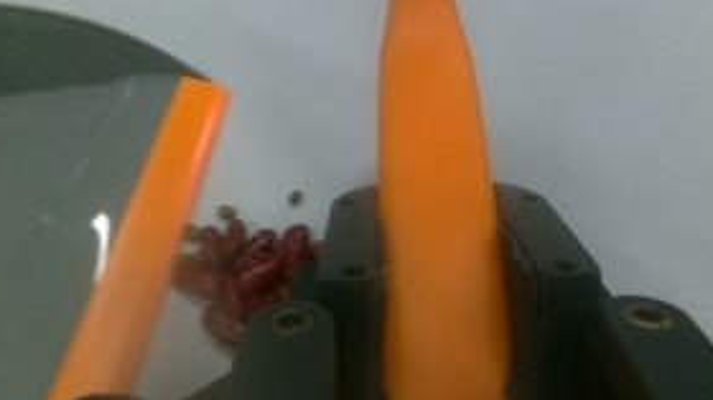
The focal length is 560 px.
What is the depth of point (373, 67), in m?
0.209
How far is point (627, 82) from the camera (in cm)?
21.4
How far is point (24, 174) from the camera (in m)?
0.185
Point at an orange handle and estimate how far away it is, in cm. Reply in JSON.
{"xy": [108, 345], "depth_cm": 13.4}
